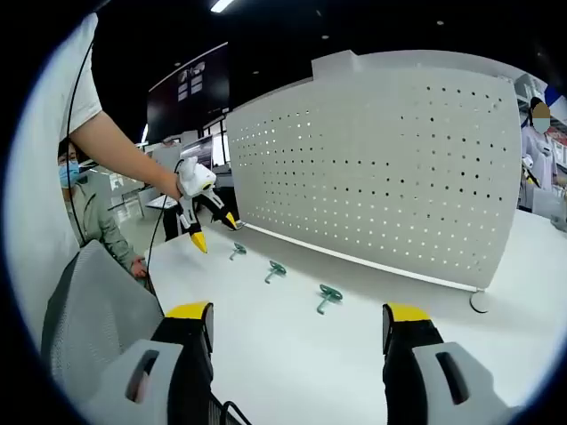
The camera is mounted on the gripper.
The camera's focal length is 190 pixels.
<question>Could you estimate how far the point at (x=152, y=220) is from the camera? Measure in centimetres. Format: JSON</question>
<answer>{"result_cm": 332.5}</answer>
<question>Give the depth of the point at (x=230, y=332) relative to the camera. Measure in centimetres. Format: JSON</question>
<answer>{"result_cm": 23.3}</answer>
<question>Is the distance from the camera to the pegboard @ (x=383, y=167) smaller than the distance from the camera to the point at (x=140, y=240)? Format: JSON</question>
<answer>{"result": true}</answer>
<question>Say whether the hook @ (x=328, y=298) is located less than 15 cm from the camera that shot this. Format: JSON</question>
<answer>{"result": false}</answer>
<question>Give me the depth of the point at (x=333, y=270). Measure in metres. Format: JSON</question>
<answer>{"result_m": 0.353}</answer>
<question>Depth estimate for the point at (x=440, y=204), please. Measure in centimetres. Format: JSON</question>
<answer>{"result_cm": 22.0}</answer>
